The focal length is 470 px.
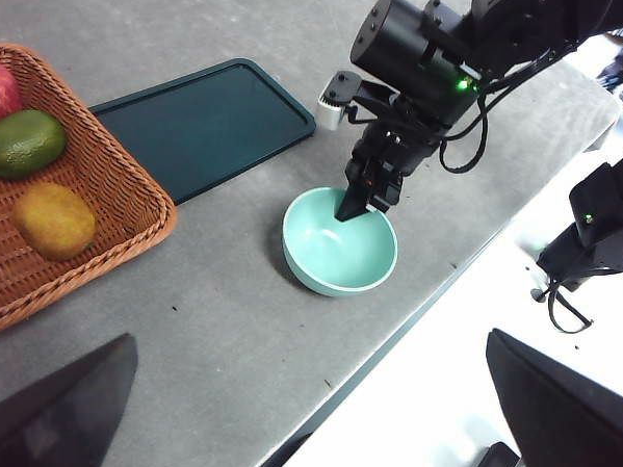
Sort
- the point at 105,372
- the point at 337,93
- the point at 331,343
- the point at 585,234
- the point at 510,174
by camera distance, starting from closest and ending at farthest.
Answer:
the point at 105,372 < the point at 337,93 < the point at 331,343 < the point at 585,234 < the point at 510,174

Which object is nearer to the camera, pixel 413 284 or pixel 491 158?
pixel 413 284

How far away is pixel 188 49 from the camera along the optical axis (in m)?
0.667

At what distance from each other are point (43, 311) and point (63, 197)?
0.330ft

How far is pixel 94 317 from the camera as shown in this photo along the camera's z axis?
0.419 m

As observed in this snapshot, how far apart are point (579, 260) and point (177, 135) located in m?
0.486

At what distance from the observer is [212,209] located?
518 millimetres

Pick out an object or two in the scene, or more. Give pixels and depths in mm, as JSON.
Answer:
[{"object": "desk", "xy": [213, 313], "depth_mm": 449}, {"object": "wicker basket", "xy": [120, 188], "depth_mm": 453}, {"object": "yellow-orange fruit", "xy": [55, 219], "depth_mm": 403}, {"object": "flat dark tray", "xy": [203, 126], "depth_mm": 582}]

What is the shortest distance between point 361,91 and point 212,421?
1.033 ft

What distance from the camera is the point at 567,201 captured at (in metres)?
0.677

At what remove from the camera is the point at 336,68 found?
28.77 inches

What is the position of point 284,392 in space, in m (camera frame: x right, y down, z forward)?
(-0.024, 0.142, 0.423)

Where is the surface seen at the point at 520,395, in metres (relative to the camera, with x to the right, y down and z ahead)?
(0.046, 0.036, 0.104)

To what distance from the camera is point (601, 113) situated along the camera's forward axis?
2.805ft

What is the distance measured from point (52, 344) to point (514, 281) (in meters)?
0.488

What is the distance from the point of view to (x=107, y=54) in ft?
2.027

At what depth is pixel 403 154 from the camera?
0.452 m

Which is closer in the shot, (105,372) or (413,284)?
(105,372)
